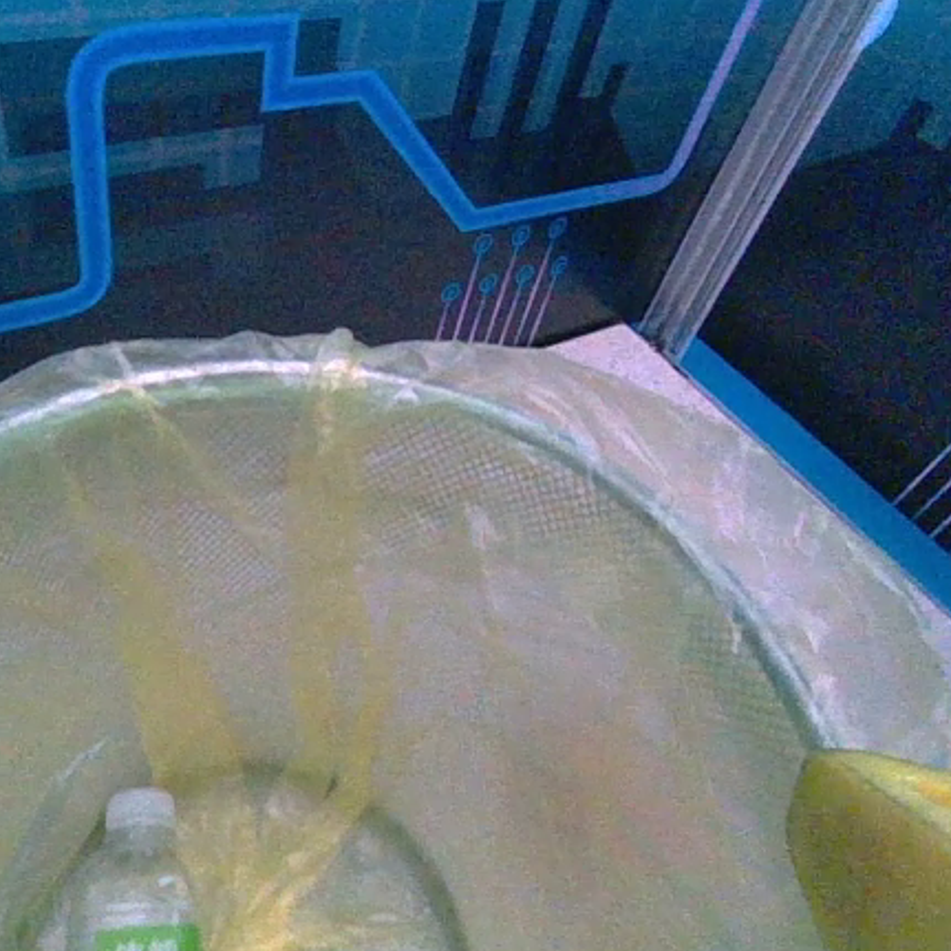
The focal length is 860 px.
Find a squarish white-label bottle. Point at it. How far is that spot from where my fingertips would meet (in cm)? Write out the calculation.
Where the fingertips would meet: pixel (364, 790), depth ≈ 9.3 cm
Squarish white-label bottle: pixel (135, 941), depth ≈ 35.0 cm
Ahead = object depth − fingertip depth = 35.0 − 9.3 = 25.7 cm
Right of the fingertips ≈ -9.0 cm
Down from the fingertips ≈ 15.7 cm
Distance = √(ahead² + right² + down²) = √(25.7² + (-9.0)² + 15.7²) = 31.4 cm
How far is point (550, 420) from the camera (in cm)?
26.6
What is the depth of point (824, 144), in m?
0.666
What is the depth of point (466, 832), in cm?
38.8
